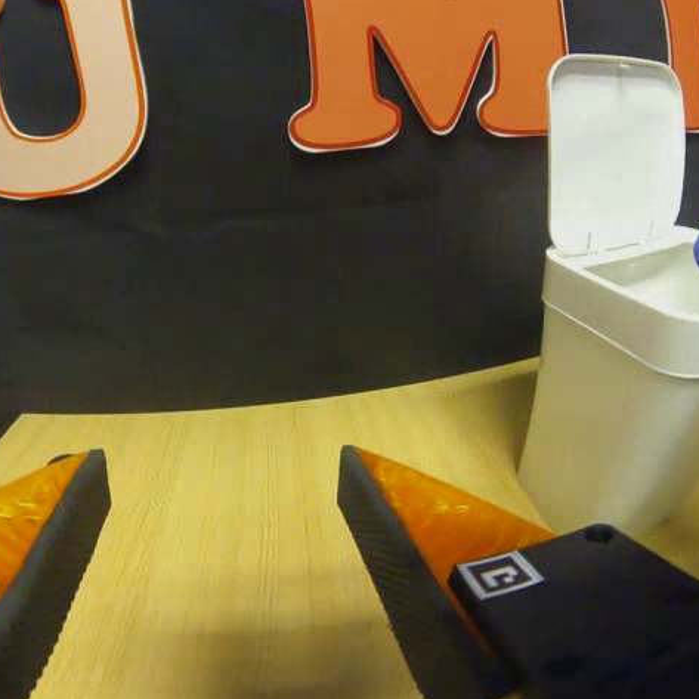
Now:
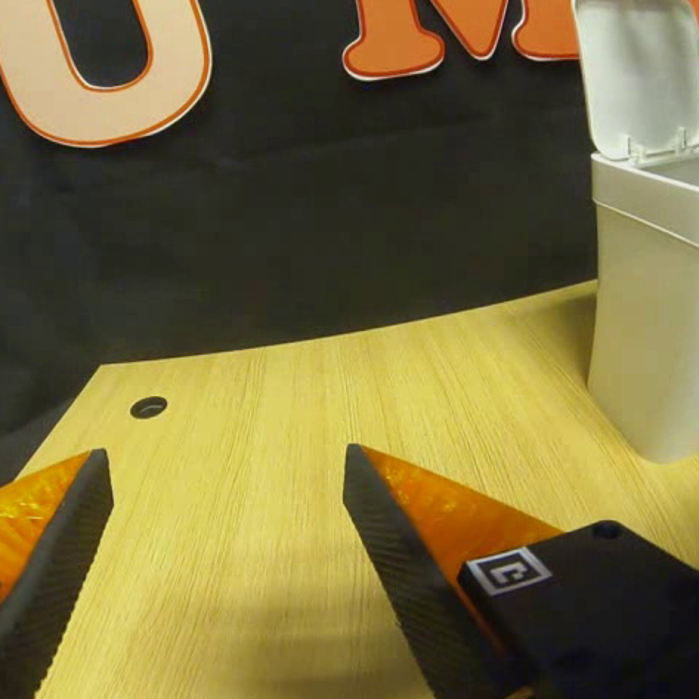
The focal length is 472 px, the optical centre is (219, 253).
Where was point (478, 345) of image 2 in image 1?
[408, 422]
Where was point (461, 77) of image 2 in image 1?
[415, 151]
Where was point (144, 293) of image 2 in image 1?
[63, 350]
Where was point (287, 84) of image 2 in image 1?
[225, 149]
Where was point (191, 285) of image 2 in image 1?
[111, 347]
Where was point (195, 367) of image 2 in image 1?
[116, 425]
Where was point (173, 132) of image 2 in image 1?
[101, 191]
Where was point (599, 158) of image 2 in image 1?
[554, 255]
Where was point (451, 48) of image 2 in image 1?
[408, 119]
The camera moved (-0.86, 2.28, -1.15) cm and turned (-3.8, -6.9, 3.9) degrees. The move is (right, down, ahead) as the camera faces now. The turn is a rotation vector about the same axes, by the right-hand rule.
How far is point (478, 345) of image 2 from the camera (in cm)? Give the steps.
In image 1: (408, 422)
Lens distortion: too large to triangulate
Depth by eye ≈ 23.4 cm
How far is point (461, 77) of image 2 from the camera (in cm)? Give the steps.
In image 1: (415, 151)
Lens distortion: too large to triangulate
Depth by eye ≈ 18.0 cm
